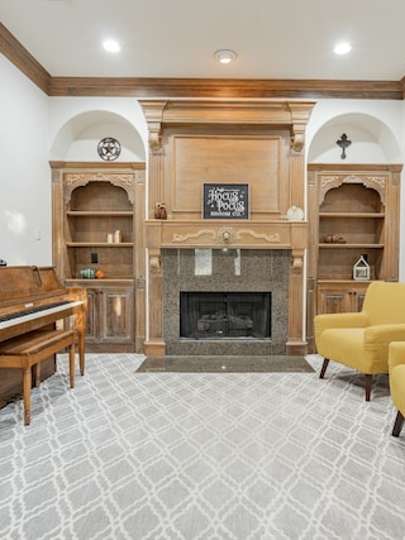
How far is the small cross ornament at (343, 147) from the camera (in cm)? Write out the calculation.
Endpoints: (347, 136), (340, 157)
True size ≈ 28.6 cm
Size in the image = sqrt((347 - 340)^2 + (157 - 136)^2) = 22 px
Focal length ≈ 340 px
Distance = focal length * true size / size in the image = 340 * 28.6 / 22 = 442.0 cm
